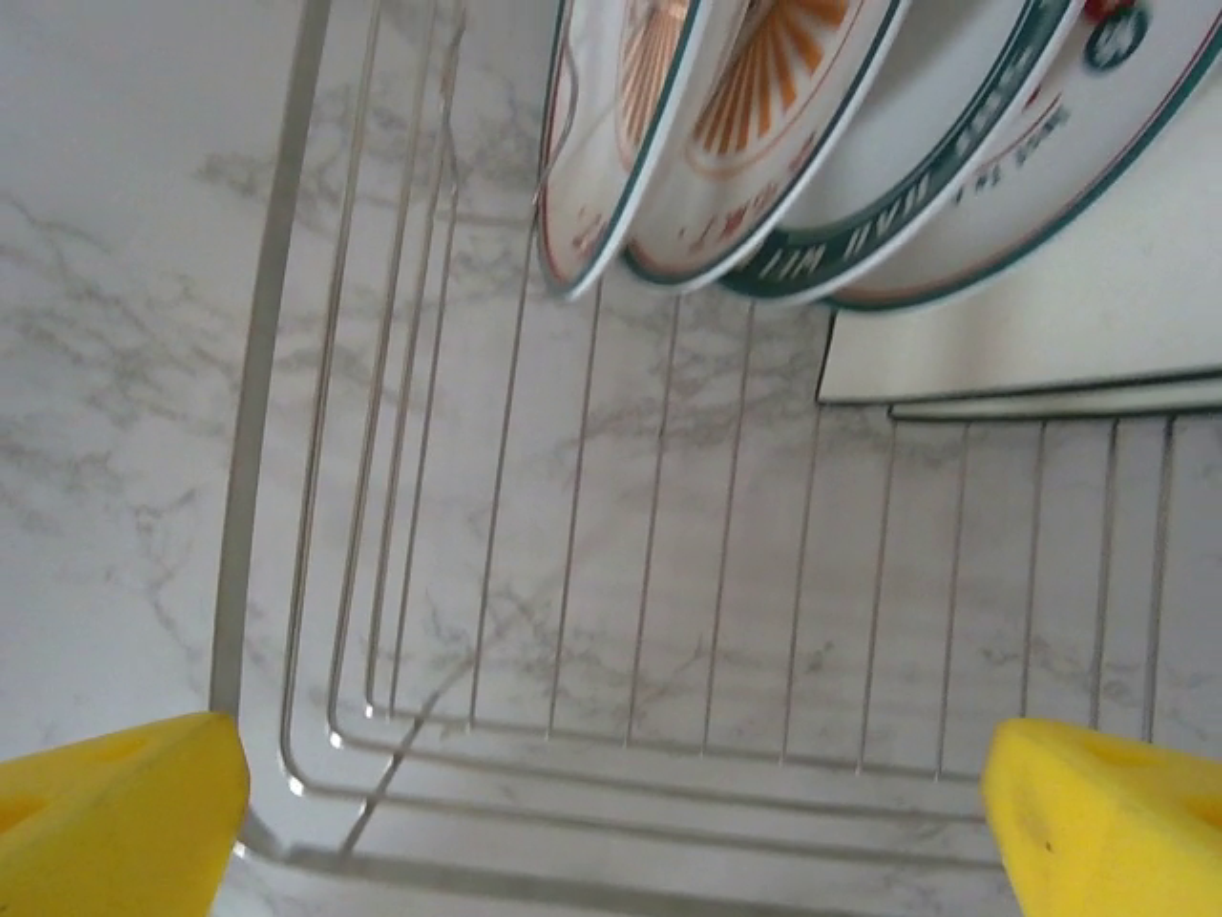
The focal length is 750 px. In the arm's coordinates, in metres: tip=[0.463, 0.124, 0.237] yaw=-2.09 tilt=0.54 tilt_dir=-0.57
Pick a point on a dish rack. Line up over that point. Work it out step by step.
Dish rack: pixel (575, 575)
Where the gripper would land: (603, 611)
Gap right in the image ≈ -0.012 m
Gap up in the image ≈ 0.015 m
Image right, in the arm's axes = (cos(yaw), sin(yaw)) = (cos(-2.09), sin(-2.09)) = (-0.496, -0.868)
Image up, in the arm's axes = (-sin(yaw), cos(yaw)) = (0.868, -0.496)
Move = gap right × image right + gap up × image up = -0.012 × (-0.496, -0.868) + 0.015 × (0.868, -0.496) = (0.019, 0.003) m
Goal = tip + move = (0.463, 0.124) + (0.019, 0.003) = (0.482, 0.127) m
Length of the move = √(0.019² + 0.003²) = 0.019 m
Lined up before moving (within 0.02 m)? 0.019 < 0.02, so yes
